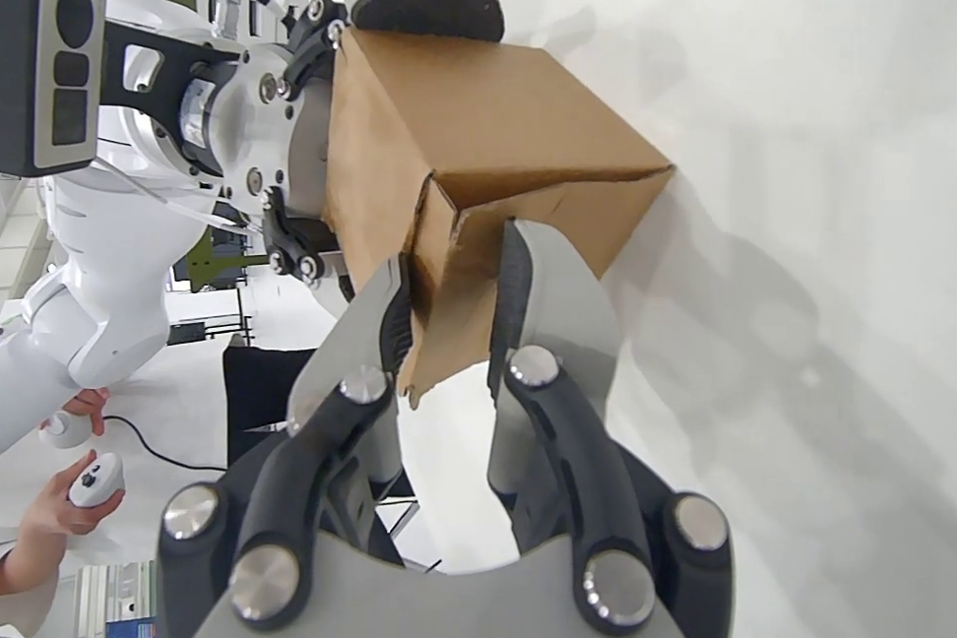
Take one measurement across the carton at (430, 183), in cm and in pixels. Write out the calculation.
Physical size ≈ 10.2 cm
Edge pixels: (340, 247), (578, 80)
Size in pixels = sqrt((578 - 340)^2 + (247 - 80)^2) = 291 px
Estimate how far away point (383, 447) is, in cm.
8.0
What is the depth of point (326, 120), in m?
0.182
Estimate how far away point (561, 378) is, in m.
0.082
